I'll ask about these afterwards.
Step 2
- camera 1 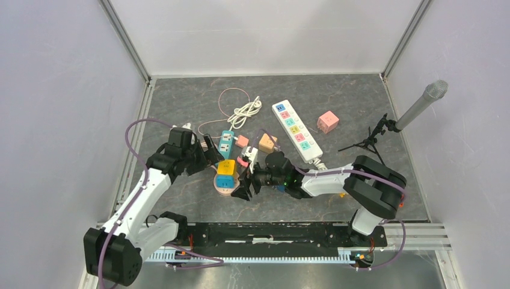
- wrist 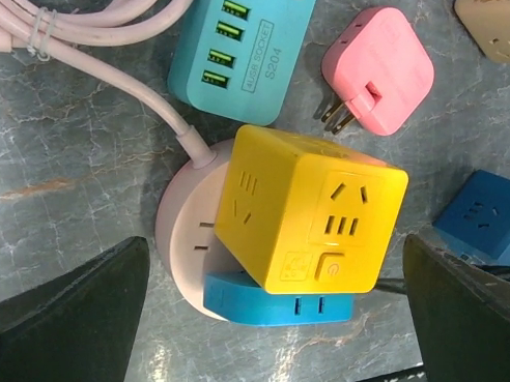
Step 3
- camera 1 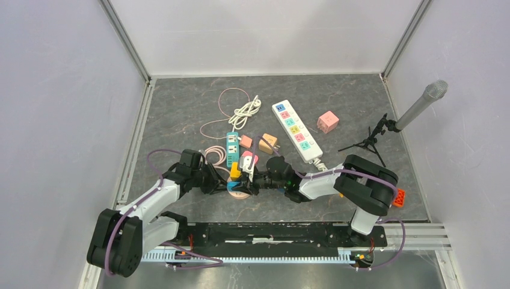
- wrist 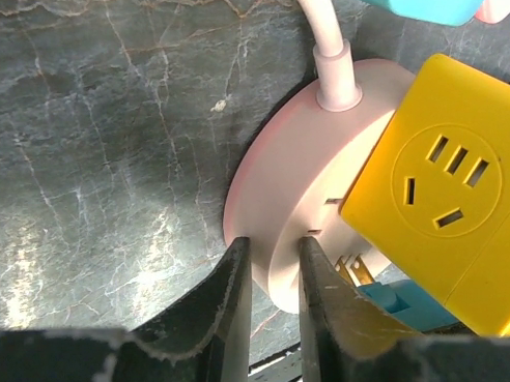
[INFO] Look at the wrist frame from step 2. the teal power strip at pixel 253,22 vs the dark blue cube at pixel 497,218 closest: teal power strip
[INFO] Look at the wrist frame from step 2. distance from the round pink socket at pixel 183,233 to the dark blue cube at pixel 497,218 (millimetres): 221
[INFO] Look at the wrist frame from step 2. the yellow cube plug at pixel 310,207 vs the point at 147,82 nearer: yellow cube plug at pixel 310,207
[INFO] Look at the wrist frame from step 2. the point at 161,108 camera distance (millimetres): 207
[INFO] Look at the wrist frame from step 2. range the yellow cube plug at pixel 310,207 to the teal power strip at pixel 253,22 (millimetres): 88
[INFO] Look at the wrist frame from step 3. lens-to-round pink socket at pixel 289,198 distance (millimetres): 134
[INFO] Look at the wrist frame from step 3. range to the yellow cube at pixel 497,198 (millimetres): 110
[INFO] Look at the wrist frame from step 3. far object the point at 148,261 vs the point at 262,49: point at 148,261
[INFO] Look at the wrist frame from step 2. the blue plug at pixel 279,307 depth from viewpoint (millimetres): 188
